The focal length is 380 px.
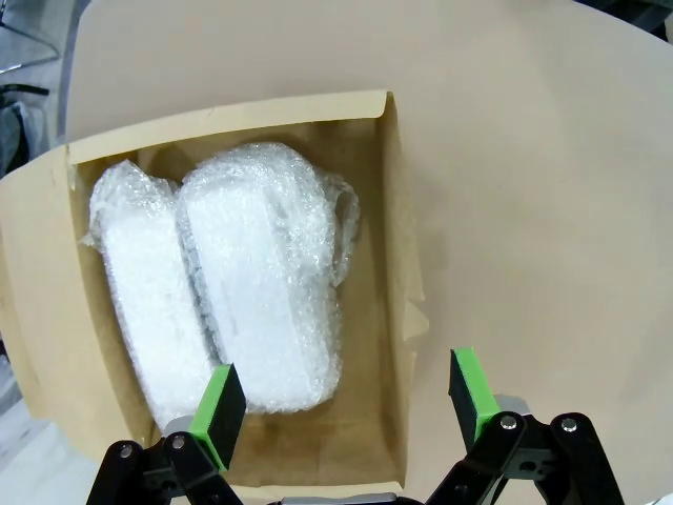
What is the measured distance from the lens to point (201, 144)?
0.832 ft

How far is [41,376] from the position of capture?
0.249 metres

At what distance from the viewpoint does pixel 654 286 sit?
0.277m

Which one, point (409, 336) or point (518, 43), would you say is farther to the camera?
point (518, 43)

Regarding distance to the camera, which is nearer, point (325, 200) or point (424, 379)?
point (325, 200)

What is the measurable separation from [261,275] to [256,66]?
0.155 metres

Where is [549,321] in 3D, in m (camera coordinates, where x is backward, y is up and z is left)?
(-0.285, -0.052, -0.176)

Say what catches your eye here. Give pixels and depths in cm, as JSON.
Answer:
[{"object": "wrap", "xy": [263, 263], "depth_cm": 19.3}]

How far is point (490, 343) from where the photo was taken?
0.951ft

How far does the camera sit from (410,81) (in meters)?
0.247

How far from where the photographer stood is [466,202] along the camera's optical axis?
265mm

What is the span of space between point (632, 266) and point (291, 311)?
299 millimetres

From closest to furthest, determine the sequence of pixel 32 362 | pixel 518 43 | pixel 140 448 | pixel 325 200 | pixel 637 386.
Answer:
pixel 140 448 < pixel 325 200 < pixel 518 43 < pixel 32 362 < pixel 637 386

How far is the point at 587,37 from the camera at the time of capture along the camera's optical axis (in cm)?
23.0

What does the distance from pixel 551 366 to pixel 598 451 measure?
0.839 ft

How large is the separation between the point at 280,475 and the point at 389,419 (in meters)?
0.096

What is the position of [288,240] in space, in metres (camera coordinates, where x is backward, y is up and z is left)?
(-0.193, 0.009, 0.026)

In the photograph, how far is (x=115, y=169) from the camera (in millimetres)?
181
